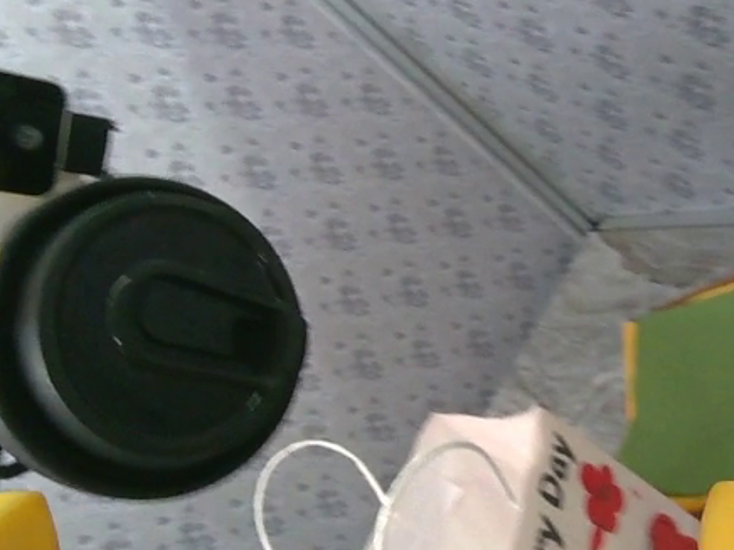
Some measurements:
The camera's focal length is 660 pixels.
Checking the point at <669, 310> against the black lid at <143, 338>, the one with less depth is the black lid at <143, 338>.
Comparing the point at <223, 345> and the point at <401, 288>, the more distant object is the point at <401, 288>.
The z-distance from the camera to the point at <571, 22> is 651mm.
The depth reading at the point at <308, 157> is 836mm.
